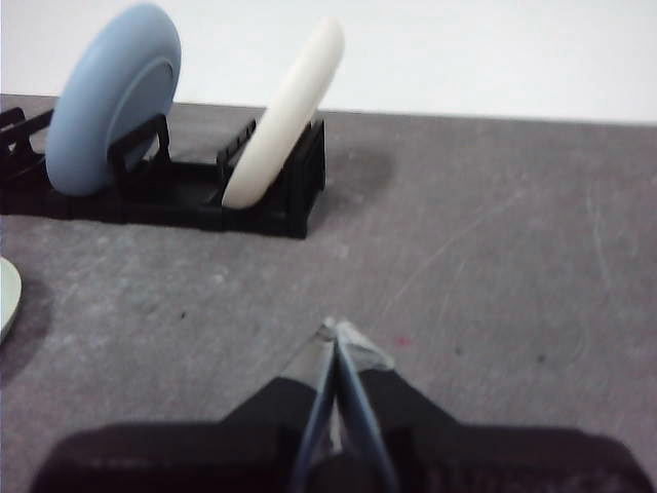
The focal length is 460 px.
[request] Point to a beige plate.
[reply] 288,114
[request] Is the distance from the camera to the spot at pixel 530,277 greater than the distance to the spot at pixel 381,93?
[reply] No.
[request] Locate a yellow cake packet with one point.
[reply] This photo doesn't show any yellow cake packet.
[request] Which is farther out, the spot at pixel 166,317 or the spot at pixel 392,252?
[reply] The spot at pixel 392,252.
